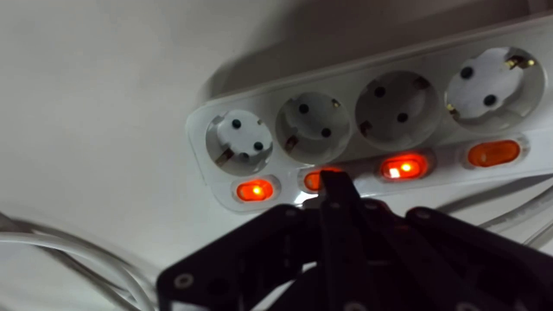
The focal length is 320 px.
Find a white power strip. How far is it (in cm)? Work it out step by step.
Location: (382, 100)
Edge pixels: (366, 59), (396, 191)
Span in the image = sqrt((396 - 366)^2 + (191 - 59)^2) = 135 px
Physical span: about 7.3 cm
Distance = focal length * physical span / span in the image = 320 * 7.3 / 135 = 17.3 cm
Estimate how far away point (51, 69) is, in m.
0.22
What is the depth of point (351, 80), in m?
0.16
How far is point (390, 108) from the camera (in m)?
0.17
